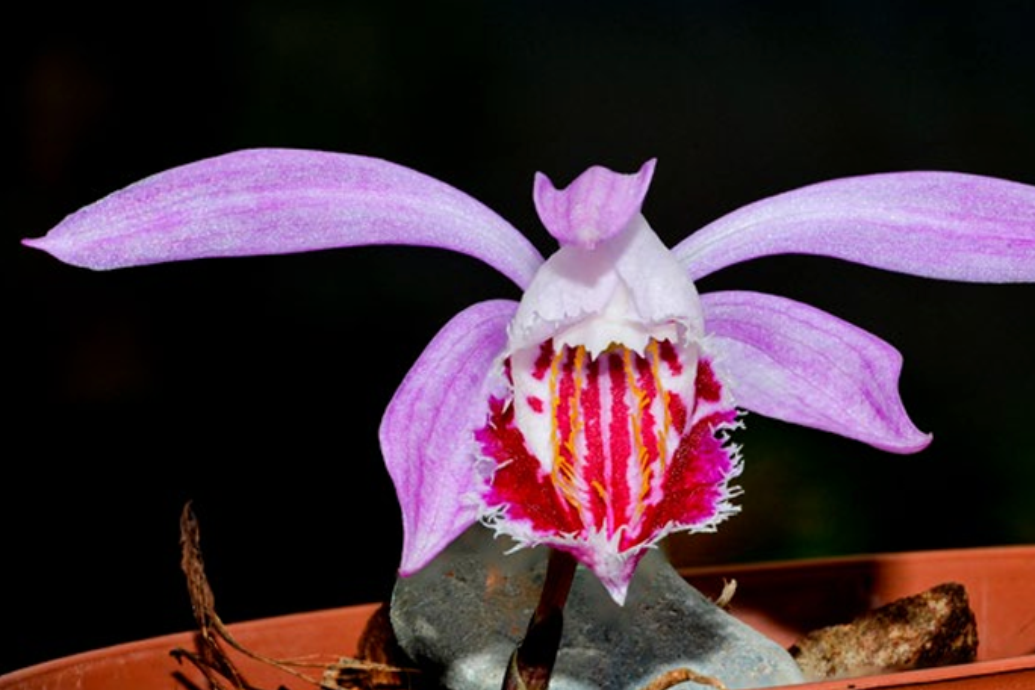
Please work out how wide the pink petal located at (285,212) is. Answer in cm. around 0.7 cm
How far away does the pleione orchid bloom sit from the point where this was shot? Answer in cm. around 15.5 cm
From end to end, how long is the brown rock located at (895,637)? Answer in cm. around 1.5 cm
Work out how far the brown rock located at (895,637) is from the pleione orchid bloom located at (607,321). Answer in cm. around 4.5 cm
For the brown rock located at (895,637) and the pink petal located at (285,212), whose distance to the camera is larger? the brown rock
